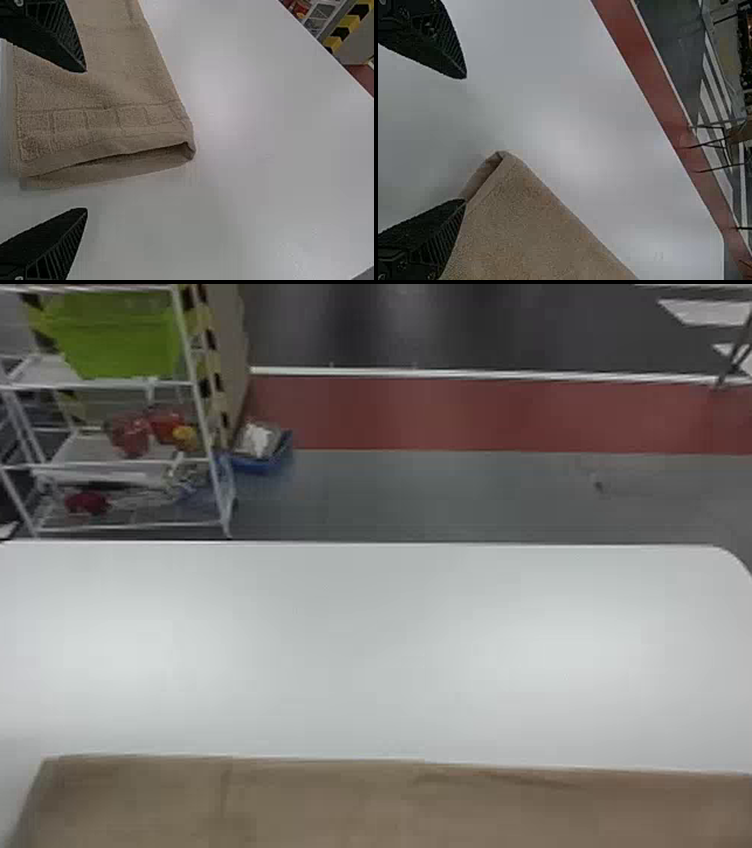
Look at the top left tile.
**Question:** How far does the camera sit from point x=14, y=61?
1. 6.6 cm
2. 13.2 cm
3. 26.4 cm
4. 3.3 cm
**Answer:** 3

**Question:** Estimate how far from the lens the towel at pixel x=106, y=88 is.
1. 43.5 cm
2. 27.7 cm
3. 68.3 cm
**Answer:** 2

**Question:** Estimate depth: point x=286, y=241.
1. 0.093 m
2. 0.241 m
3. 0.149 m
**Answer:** 2

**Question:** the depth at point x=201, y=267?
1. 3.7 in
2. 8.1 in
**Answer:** 2

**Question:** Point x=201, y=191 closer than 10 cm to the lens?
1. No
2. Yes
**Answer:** 1

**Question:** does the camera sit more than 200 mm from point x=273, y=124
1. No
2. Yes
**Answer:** 2

